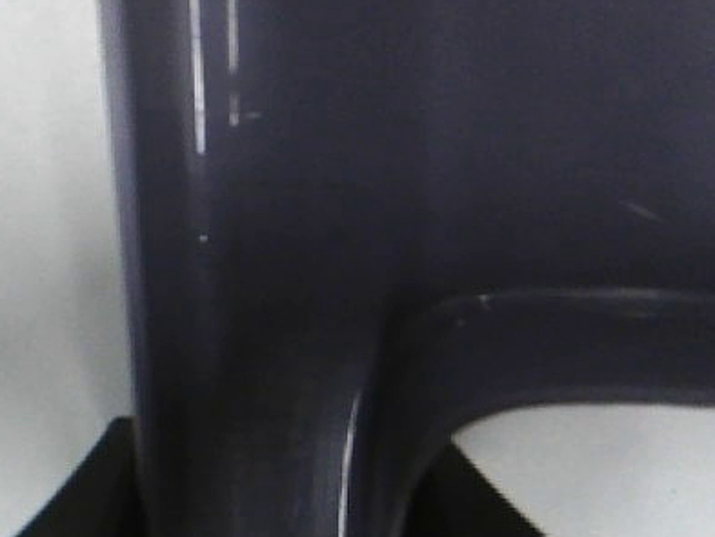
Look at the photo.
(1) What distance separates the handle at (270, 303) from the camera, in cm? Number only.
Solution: 12.1
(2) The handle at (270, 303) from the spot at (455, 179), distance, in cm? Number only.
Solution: 2.9
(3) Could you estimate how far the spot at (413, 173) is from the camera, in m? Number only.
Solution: 0.115
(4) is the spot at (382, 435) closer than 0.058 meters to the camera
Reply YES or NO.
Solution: NO.
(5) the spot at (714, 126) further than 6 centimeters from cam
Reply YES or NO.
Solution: YES.
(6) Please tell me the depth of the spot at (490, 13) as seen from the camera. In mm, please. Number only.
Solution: 109
